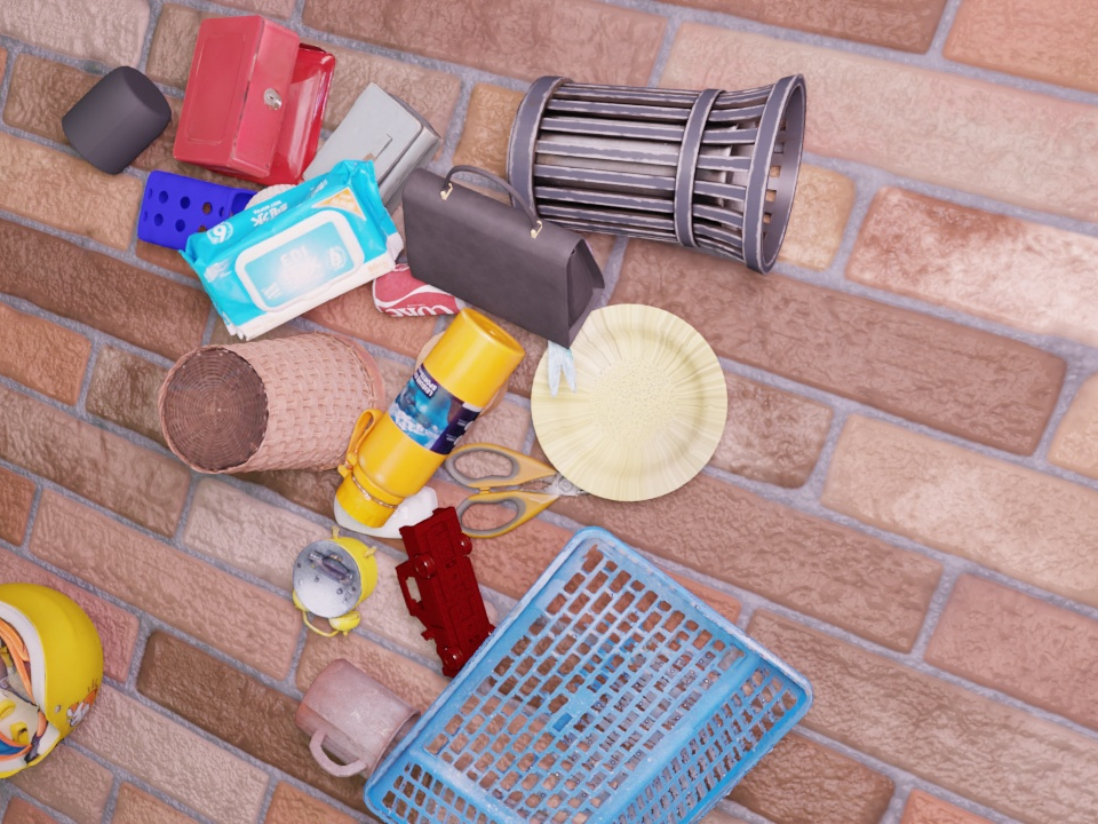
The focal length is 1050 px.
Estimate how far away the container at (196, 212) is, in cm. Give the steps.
Endpoints: (145, 185), (245, 207)
True span ≈ 11.3 cm
Span in the image = √((245 - 145)² + (207 - 185)²) = 102 px
Depth = focal length × true span / span in the image = 1050 × 11.3 / 102 = 116.3 cm
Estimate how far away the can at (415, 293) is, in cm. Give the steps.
Endpoints: (390, 270), (455, 314)
True span ≈ 8.0 cm
Span in the image = √((455 - 390)² + (314 - 270)²) = 78 px
Depth = focal length × true span / span in the image = 1050 × 8.0 / 78 = 107.7 cm
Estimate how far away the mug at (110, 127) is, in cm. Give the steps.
Endpoints: (153, 82), (79, 155)
True span ≈ 11.8 cm
Span in the image = √((153 - 79)² + (155 - 82)²) = 104 px
Depth = focal length × true span / span in the image = 1050 × 11.8 / 104 = 119.1 cm
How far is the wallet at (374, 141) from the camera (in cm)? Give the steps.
Endpoints: (377, 84), (305, 180)
True span ≈ 12.4 cm
Span in the image = √((377 - 305)² + (180 - 84)²) = 120 px
Depth = focal length × true span / span in the image = 1050 × 12.4 / 120 = 108.5 cm
